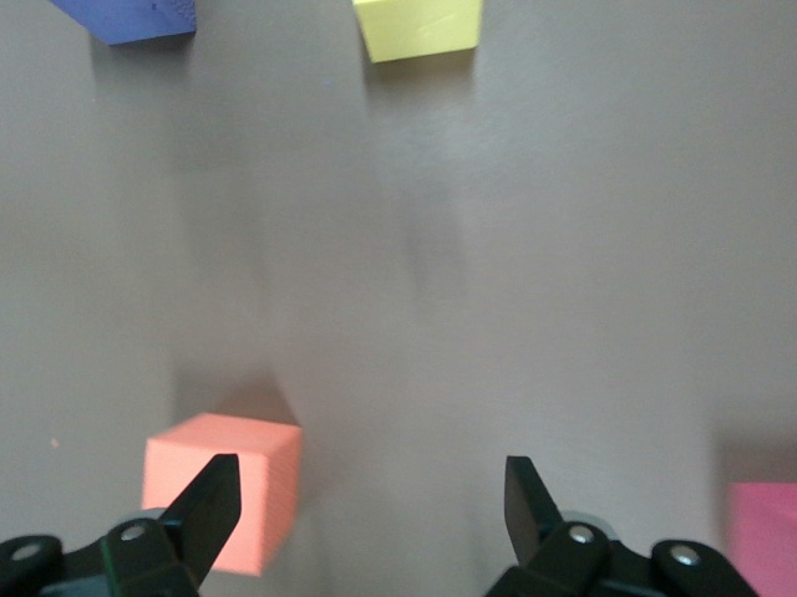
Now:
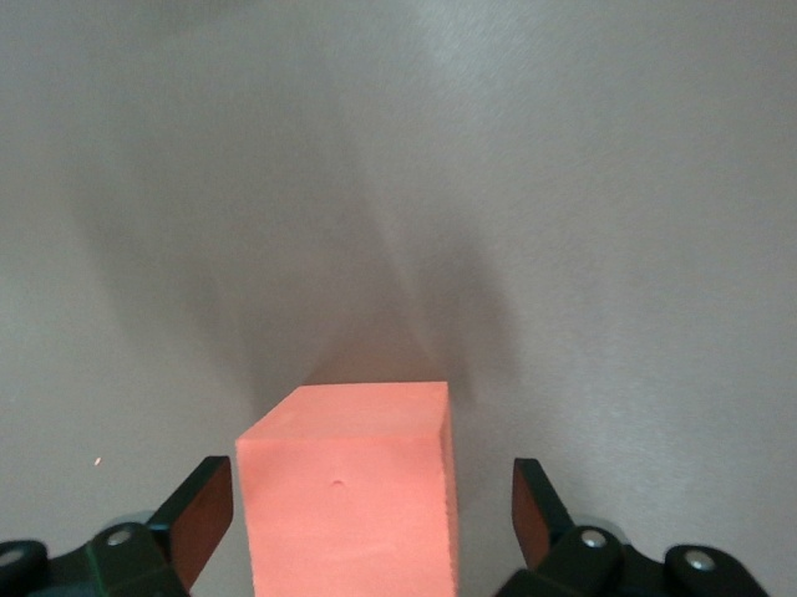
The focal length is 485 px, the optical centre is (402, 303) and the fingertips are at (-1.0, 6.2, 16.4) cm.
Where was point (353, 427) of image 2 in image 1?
[221, 444]
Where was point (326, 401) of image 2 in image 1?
[214, 426]
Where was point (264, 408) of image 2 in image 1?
[179, 424]
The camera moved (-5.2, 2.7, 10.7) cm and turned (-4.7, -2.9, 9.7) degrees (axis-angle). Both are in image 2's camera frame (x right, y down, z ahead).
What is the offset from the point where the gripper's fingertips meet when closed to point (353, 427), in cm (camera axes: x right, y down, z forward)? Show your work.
Match in image 1: (221, 444)
Lens distortion: small
With the camera's turn undone = (221, 444) rotated by (4.7, 2.9, -9.7) degrees = (274, 425)
Parallax in x = 274 - 353 = -79 px
Pixels from centre = 274 - 402 = -128 px
Depth = (focal length * move right - pixels from centre * move ahead) / parallax = (485 * (-5.2) - (-128) * 10.7) / (-79) = (-2522 - (-1369.6)) / (-79) = -1152.4 / (-79) = 14.6 cm
Right of the camera = (x - centre x) * depth / focal length = (353 - 402) * 14.6 / 485 = -1.5 cm
Down from the camera = (y - centre y) * depth / focal length = (427 - 303) * 14.6 / 485 = 3.7 cm
Offset = (right, down, depth) - fingertips = (-1.5, 3.7, 14.6) - (-1.0, 6.2, 16.4) = (-0.5, -2.5, -1.8) cm
Between the fingers? no
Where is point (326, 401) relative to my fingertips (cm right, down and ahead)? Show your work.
Match in image 1: (214, 426)
Lens distortion: too large to triangulate
Depth ~ 17.8 cm
Right of the camera = (x - centre x) * depth / focal length = (326 - 402) * 17.8 / 485 = -2.8 cm
Down from the camera = (y - centre y) * depth / focal length = (401 - 303) * 17.8 / 485 = 3.6 cm
Offset = (right, down, depth) - fingertips = (-2.8, 3.6, 17.8) - (-1.0, 6.2, 16.4) = (-1.8, -2.6, 1.4) cm
Between the fingers? no
